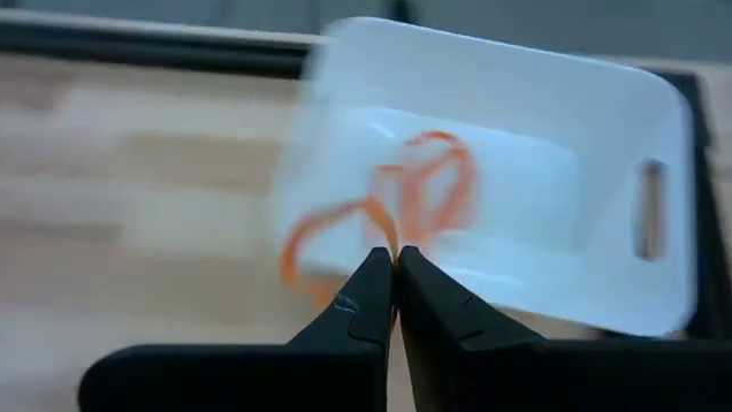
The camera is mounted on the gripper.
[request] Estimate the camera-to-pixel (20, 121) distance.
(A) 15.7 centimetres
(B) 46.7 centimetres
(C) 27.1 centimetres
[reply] C
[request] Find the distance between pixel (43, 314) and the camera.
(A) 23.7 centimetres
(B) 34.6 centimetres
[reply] A
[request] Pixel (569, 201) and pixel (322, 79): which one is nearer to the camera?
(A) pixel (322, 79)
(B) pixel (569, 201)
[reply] A
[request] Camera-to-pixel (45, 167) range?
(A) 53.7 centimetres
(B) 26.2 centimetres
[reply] B
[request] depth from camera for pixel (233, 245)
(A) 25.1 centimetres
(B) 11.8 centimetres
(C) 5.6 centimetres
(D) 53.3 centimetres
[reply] A
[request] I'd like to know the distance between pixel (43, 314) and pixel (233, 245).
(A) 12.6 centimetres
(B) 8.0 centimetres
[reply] A
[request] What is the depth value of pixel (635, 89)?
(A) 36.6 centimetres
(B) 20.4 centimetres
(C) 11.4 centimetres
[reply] B
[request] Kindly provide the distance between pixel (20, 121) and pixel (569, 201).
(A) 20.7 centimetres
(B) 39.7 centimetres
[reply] B
